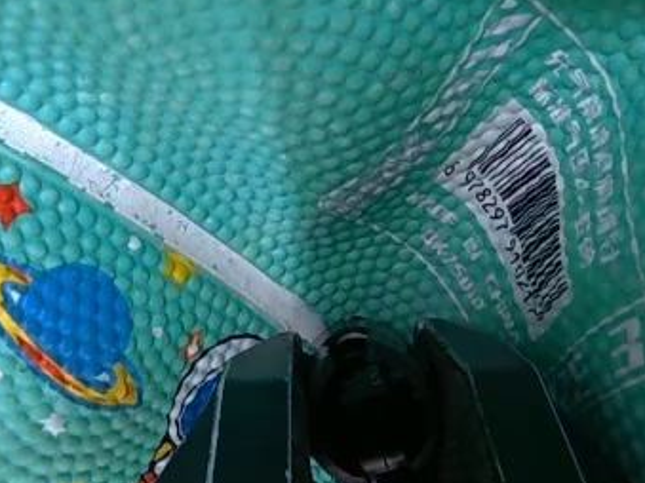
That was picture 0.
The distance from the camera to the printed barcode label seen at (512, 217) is 88 mm.
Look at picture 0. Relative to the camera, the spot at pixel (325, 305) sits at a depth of 104 mm.
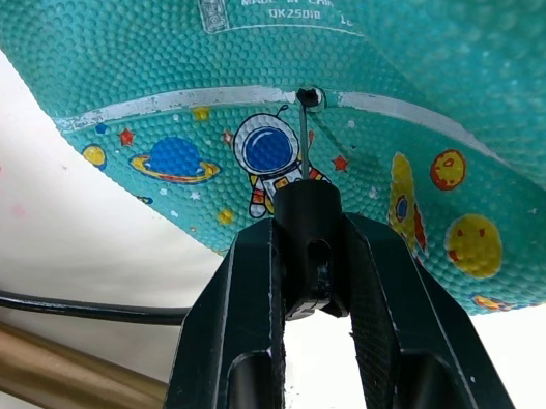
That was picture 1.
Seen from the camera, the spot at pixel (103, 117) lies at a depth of 114 mm.
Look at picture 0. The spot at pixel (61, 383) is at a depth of 88 mm.
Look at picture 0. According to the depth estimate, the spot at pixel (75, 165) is 85 mm from the camera.
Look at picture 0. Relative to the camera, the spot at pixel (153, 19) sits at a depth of 77 mm.
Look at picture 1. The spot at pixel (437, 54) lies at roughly 53 mm from the camera.
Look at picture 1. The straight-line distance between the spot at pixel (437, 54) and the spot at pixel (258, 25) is 63 mm.
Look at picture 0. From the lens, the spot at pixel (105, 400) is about 92 mm away.
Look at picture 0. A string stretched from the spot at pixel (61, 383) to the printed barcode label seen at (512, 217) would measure 57 mm.
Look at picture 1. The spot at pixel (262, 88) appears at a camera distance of 113 mm.
